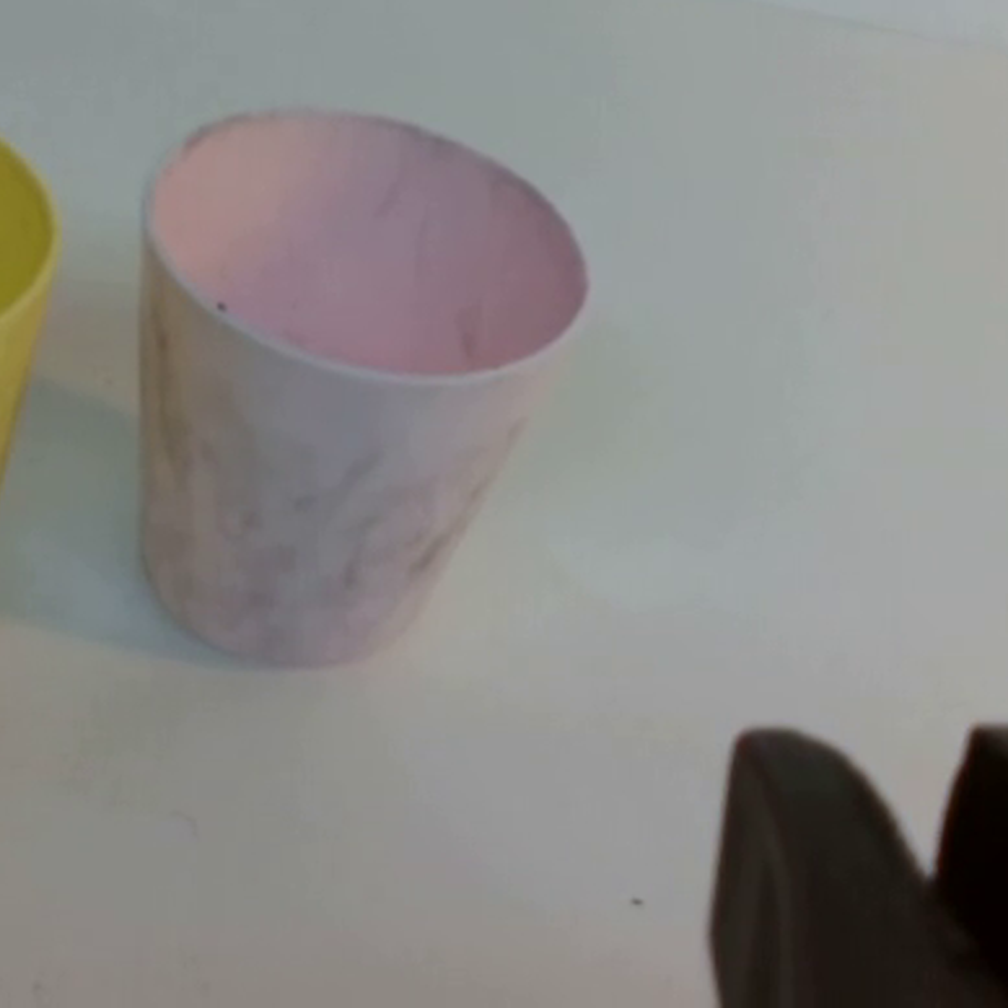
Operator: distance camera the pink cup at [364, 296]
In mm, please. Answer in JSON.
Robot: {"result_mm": 316}
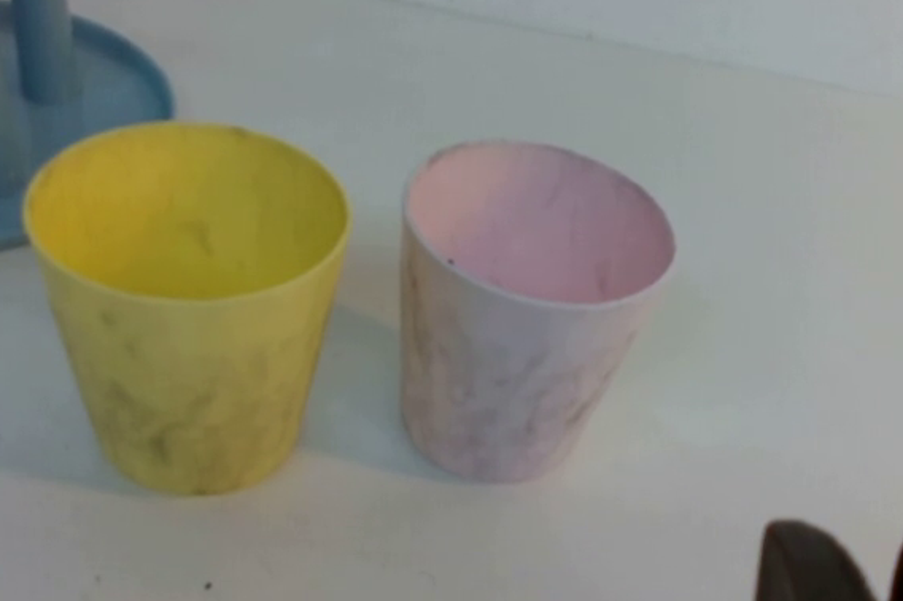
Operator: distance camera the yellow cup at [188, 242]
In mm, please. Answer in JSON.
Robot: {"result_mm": 281}
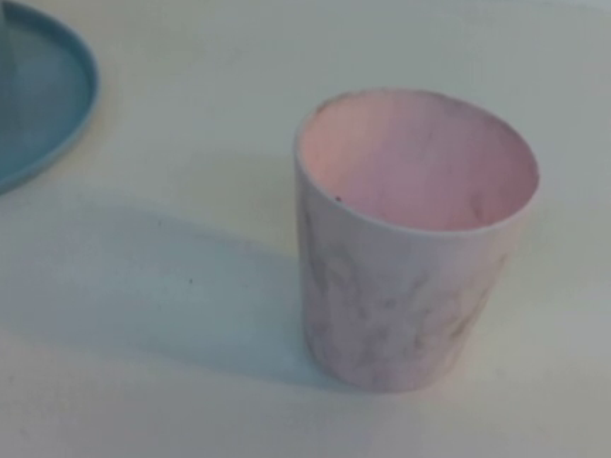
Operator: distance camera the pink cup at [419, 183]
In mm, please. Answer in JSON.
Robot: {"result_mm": 314}
